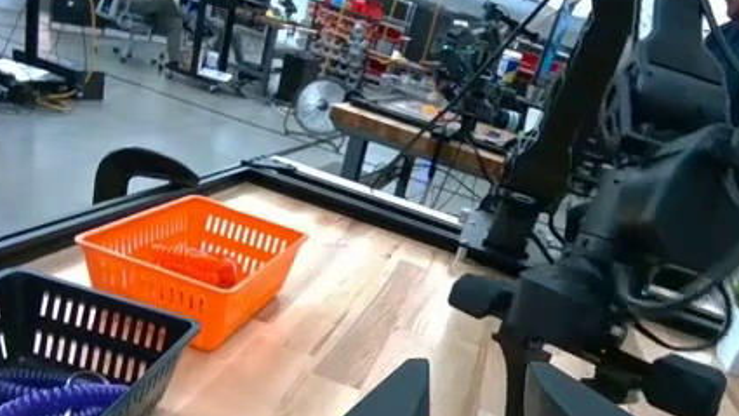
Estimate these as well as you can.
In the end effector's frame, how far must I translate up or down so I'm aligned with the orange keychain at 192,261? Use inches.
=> The TCP, moving up or down in the gripper frame to center on the orange keychain at 192,261, needs to go 3.0in down.
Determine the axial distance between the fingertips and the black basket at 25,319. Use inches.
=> The black basket at 25,319 lies ahead of the gripper tips, along the gripper axis, by 8.1in.
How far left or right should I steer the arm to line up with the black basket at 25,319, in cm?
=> The lateral move that lines the hand up with the black basket at 25,319 is 25.4cm to the left.
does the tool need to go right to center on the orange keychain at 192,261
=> no
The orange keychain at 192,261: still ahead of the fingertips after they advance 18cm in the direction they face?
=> yes
